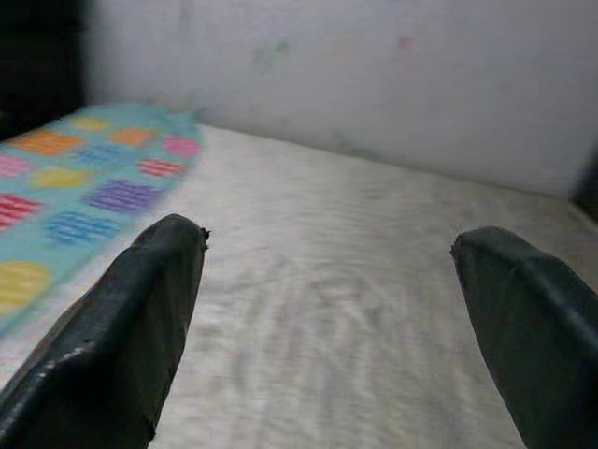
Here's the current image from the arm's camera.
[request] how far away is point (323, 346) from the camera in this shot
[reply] around 58.6 cm
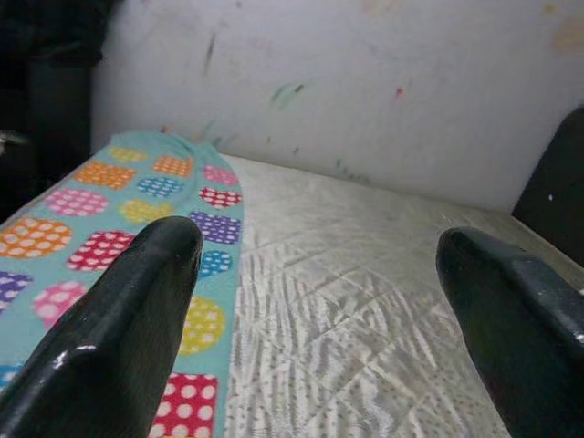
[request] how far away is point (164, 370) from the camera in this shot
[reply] around 8.1 cm
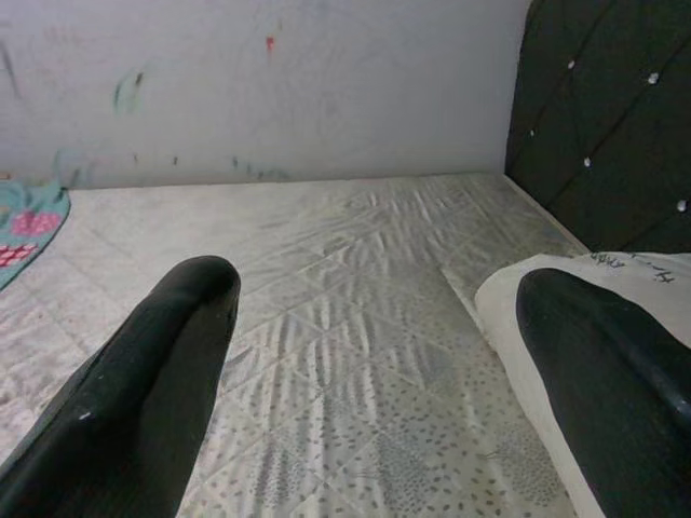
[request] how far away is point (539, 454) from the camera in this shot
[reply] around 53.0 cm
